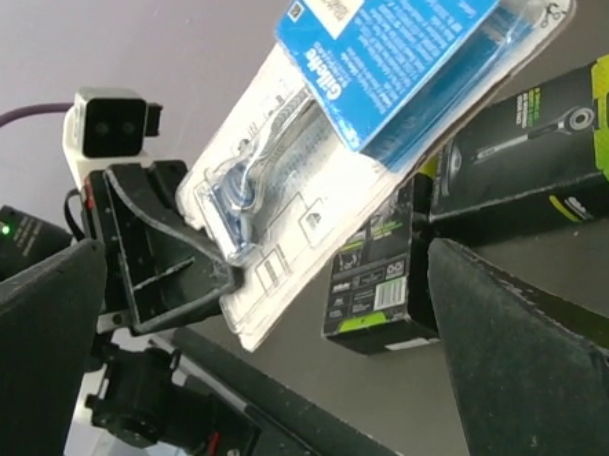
Query: Where, right or left, would the blister pack be in a top-bottom flipped copy of the picture?
A: left
B: right
Result: B
Query: Sideways bump of the blister pack with the gripper: leading edge is right or left, camera view?
A: left
B: right
Result: B
Query: Suppose a robot drags the box located at 605,141 a little to the left. Relative to the image, is that away from the centre or toward the centre?
A: toward the centre
B: away from the centre
Result: A
